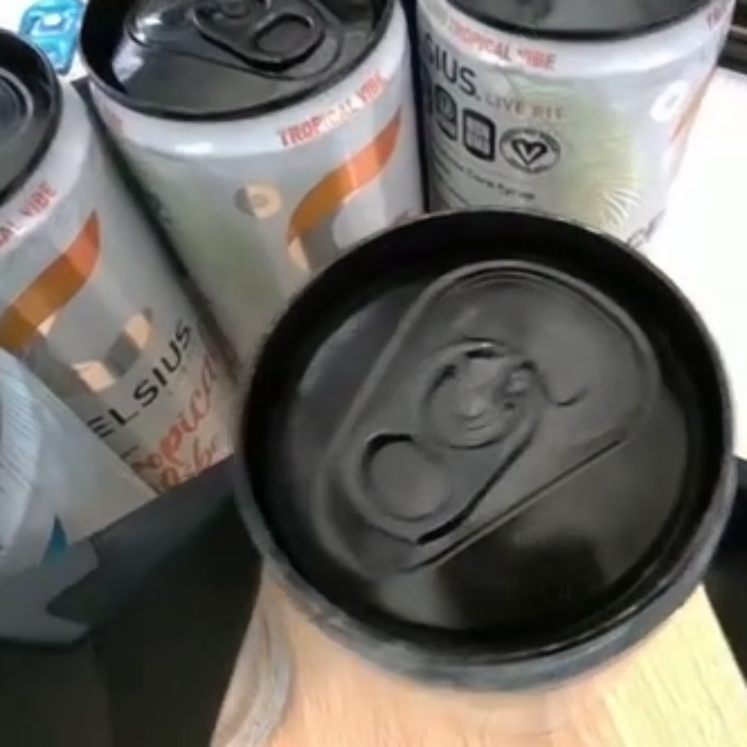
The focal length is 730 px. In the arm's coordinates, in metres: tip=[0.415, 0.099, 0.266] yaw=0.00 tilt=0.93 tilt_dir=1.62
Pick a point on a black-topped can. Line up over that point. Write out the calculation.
Black-topped can: pixel (480, 471)
Going straight down, the gripper lands at: (469, 476)
Offset right in the picture: about 0.001 m
Offset up in the picture: about -0.009 m
Picture right, in the arm's axes = (cos(yaw), sin(yaw)) = (cos(0.00), sin(0.00)) = (1.000, 0.000)
Picture up, in the arm's axes = (-sin(yaw), cos(yaw)) = (0.000, 1.000)
Move = offset right * picture right + offset up * picture up = 0.001 * (1.000, 0.000) + (-0.009) * (0.000, 1.000) = (0.001, -0.009) m
Target = tip + move = (0.415, 0.099) + (0.001, -0.009) = (0.416, 0.090) m
Length of the move = sqrt(0.001^2 + (-0.009)^2) = 0.009 m
Lined up before moving (within 0.02 m)? 0.009 < 0.02, so yes
